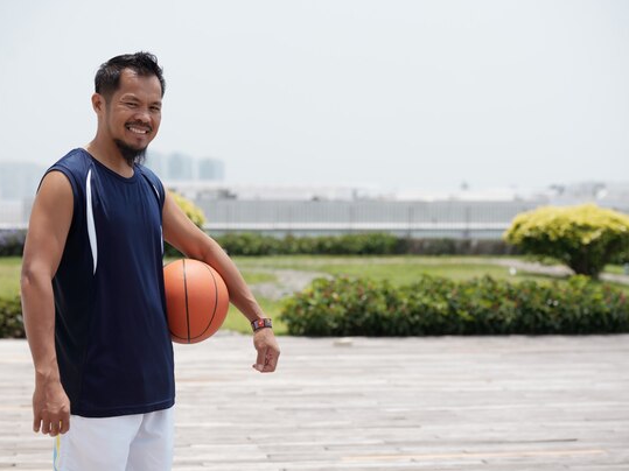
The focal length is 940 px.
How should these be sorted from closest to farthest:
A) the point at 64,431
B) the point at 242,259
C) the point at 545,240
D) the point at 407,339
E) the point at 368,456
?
the point at 64,431, the point at 368,456, the point at 407,339, the point at 545,240, the point at 242,259

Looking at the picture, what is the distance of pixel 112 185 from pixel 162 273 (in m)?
0.36

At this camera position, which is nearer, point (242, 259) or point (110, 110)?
point (110, 110)

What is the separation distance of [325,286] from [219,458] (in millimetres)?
5669

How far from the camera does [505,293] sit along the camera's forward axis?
1086 cm

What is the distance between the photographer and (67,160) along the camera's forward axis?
265 centimetres

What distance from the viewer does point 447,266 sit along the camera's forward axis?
21.3 meters

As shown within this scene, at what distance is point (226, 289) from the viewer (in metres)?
3.15

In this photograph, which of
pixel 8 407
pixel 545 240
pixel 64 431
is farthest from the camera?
pixel 545 240

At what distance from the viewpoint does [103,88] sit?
108 inches

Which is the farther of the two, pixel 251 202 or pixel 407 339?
pixel 251 202

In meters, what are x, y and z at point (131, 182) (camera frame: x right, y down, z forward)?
(-0.55, -0.16, 2.78)

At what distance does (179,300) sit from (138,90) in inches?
26.4

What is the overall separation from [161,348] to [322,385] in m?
4.82

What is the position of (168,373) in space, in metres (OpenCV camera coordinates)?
(-0.44, 0.41, 2.80)

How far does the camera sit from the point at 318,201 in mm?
34659

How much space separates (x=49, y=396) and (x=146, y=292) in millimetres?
417

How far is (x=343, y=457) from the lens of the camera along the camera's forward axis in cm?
537

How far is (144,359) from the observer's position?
107 inches

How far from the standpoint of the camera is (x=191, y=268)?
3043 mm

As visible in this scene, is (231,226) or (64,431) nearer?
(64,431)

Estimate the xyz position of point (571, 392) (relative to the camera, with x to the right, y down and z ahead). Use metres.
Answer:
(2.03, 1.24, 7.42)

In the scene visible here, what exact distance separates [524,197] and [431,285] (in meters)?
35.8
